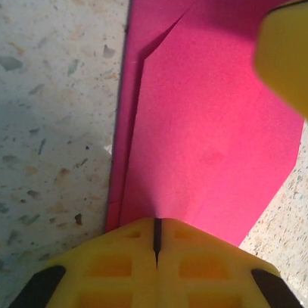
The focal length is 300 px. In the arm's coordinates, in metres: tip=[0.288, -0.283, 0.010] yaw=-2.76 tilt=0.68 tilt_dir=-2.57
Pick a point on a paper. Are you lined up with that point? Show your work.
Paper: pixel (215, 119)
Where the gripper would land if lowered straight down: (152, 230)
Error right in the image: about 0.024 m
Error up in the image: about 0.033 m
Image right, in the arm's axes = (cos(yaw), sin(yaw)) = (cos(-2.76), sin(-2.76)) = (-0.928, -0.372)
Image up, in the arm's axes = (-sin(yaw), cos(yaw)) = (0.372, -0.928)
Move = error right * image right + error up * image up = 0.024 * (-0.928, -0.372) + 0.033 * (0.372, -0.928) = (-0.010, -0.040) m
Goal = tip + move = (0.288, -0.283) + (-0.010, -0.040) = (0.278, -0.323) m
Length of the move = sqrt((-0.010)^2 + (-0.040)^2) = 0.041 m
Lined up (within 0.02 m)? 0.041 >= 0.02, so no
